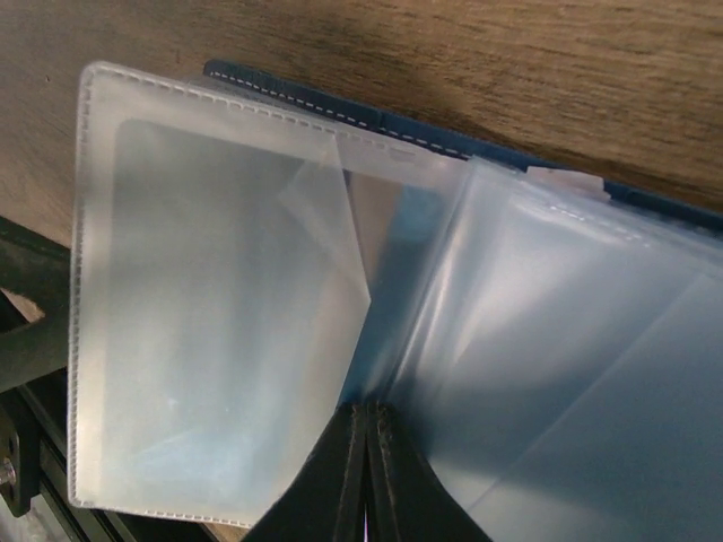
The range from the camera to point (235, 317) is 8 centimeters.
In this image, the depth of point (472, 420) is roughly 8 centimeters.
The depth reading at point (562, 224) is 6 centimeters.
